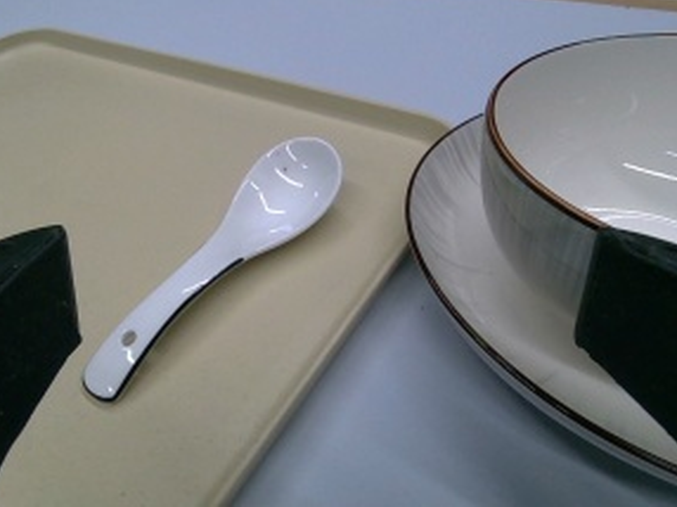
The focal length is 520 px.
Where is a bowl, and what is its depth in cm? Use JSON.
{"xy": [633, 122], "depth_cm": 17.5}
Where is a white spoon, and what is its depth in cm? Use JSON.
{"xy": [287, 193], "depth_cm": 22.7}
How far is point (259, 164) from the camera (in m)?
0.238
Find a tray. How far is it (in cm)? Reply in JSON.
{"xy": [86, 133], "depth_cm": 30.4}
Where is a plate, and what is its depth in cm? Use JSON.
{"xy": [514, 323], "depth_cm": 16.8}
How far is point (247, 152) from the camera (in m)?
0.272
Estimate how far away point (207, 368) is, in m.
0.175
